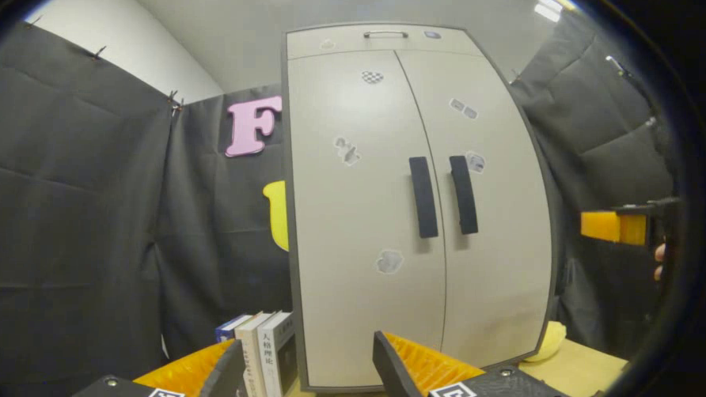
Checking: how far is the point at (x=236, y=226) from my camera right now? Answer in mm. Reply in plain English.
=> About 885 mm from the camera.
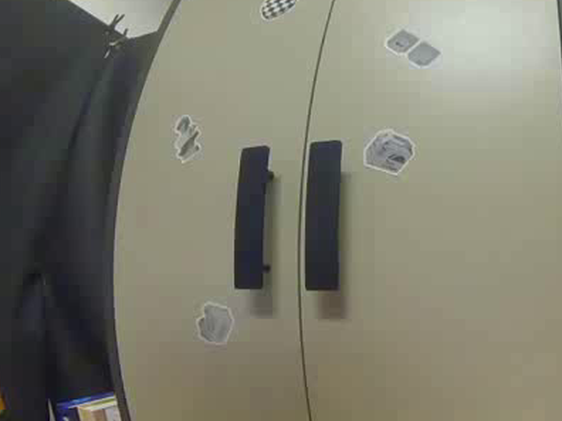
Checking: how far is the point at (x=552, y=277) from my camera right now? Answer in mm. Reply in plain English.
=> About 322 mm from the camera.
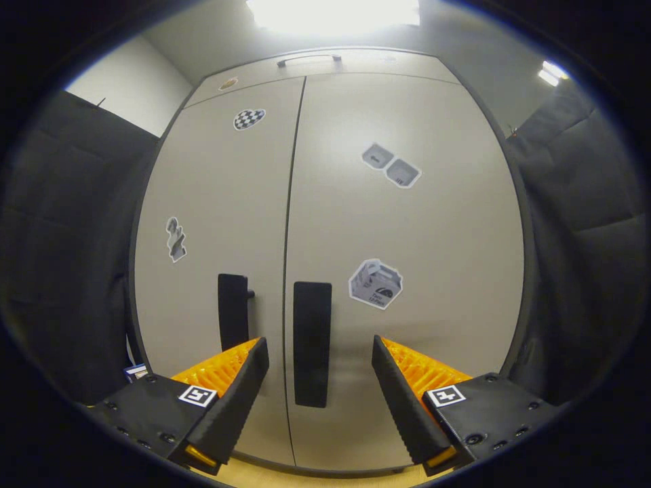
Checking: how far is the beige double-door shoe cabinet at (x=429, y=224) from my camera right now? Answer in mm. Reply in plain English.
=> About 182 mm from the camera.
